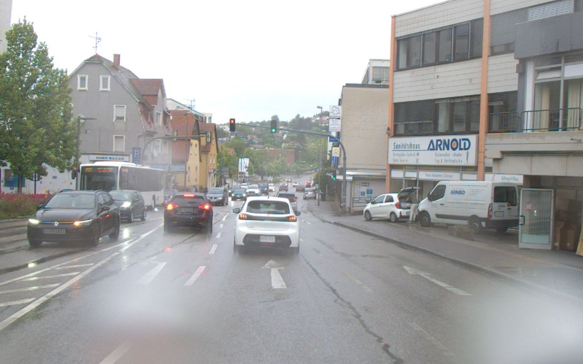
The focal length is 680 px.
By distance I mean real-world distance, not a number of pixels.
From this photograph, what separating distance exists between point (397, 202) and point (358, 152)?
2520 centimetres

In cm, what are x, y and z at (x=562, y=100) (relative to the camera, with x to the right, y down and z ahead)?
(1049, -299, 2598)

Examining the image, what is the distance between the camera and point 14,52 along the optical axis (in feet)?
154

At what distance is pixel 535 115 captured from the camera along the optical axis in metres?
24.7

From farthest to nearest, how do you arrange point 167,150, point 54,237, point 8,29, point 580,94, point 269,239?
point 167,150
point 8,29
point 580,94
point 54,237
point 269,239

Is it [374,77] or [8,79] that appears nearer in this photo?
[8,79]

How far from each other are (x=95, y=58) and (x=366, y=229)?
4549 cm

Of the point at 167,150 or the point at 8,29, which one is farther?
the point at 167,150

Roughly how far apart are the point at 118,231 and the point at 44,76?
30.4 meters

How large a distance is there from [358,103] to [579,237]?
3742 cm

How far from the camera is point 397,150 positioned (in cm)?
3949

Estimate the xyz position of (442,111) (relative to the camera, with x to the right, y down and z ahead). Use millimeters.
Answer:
(8382, -3739, 37480)

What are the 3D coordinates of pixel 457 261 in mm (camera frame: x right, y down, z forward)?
(4256, 1946, 17268)

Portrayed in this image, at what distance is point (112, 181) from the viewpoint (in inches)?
1590

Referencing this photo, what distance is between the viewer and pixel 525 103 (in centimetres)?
2501

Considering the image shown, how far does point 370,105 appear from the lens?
199 ft

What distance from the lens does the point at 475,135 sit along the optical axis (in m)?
34.3

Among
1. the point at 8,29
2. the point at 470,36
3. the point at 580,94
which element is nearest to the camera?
the point at 580,94

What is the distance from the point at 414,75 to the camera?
127ft

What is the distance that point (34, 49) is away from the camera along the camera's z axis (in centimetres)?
4728

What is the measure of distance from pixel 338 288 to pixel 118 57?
64.0 meters

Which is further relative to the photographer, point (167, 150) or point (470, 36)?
point (167, 150)

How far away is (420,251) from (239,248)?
668 cm
